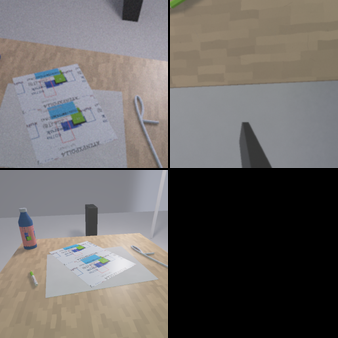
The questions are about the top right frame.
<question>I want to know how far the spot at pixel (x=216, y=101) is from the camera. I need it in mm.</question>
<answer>1146 millimetres</answer>
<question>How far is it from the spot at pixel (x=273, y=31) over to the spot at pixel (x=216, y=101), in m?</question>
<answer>0.828 metres</answer>
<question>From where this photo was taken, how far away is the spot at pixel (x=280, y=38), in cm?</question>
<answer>35.2 centimetres</answer>
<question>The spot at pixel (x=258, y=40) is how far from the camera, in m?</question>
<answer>0.353 metres</answer>
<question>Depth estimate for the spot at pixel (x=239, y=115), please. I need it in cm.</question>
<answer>115.8 centimetres</answer>
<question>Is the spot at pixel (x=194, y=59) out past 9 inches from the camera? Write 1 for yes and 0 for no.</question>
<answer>1</answer>
